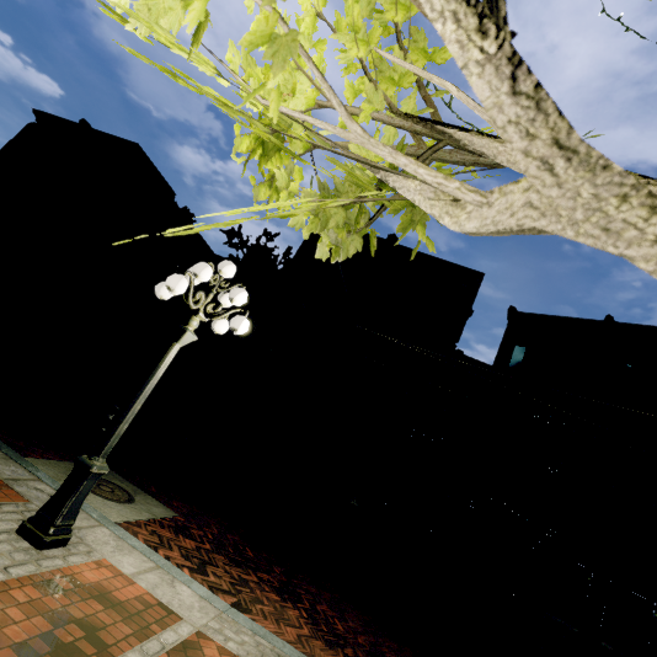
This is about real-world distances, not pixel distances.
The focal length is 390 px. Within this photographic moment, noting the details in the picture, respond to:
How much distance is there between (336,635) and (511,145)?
7.69 meters

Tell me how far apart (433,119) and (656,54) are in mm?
109432

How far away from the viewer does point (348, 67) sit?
139cm

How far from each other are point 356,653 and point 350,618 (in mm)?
1328

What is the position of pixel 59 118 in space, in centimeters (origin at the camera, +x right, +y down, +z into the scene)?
(-2130, -1690, 3160)

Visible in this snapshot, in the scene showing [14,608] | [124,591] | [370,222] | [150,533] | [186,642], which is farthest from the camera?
[150,533]

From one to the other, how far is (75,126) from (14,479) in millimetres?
34917

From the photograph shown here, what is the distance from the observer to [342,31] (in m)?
1.36

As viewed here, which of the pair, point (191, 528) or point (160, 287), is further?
point (191, 528)

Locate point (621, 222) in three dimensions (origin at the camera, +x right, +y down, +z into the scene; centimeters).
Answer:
(32, -12, 40)

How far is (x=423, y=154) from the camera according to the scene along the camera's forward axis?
1.26 meters

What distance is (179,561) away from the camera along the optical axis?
606 centimetres

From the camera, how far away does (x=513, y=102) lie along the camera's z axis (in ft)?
1.46

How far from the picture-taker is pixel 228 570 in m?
6.68

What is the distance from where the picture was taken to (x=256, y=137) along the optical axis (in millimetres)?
1864

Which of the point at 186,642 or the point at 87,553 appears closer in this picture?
the point at 186,642

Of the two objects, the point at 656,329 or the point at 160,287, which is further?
the point at 656,329

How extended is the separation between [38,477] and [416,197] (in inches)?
281

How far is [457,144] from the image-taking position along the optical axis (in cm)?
118

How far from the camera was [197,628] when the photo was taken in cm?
438

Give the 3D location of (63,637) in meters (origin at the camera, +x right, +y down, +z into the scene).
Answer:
(-2.06, 2.40, 3.38)

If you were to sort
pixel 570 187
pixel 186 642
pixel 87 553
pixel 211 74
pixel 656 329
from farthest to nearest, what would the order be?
pixel 656 329
pixel 87 553
pixel 186 642
pixel 211 74
pixel 570 187

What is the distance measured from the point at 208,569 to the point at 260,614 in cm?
109
